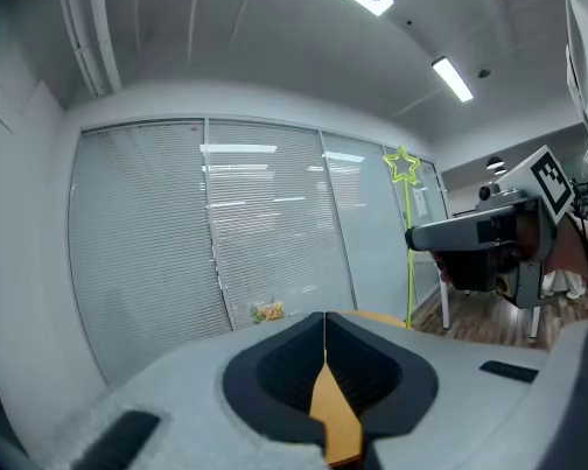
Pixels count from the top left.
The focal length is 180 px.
Along the viewing direction, how far away is the point at column 303, row 257?
=> 1.42 metres.
Say the depth of the point at column 172, row 162.
=> 1.11 metres.
i need the depth for the point at column 450, row 196
=> 3.24 metres.
What's the depth of the point at column 193, row 334 in this frame?
=> 1.05 metres.
Q: distance between the point at column 280, row 90 and the point at column 303, row 257?
=> 1.69 metres.
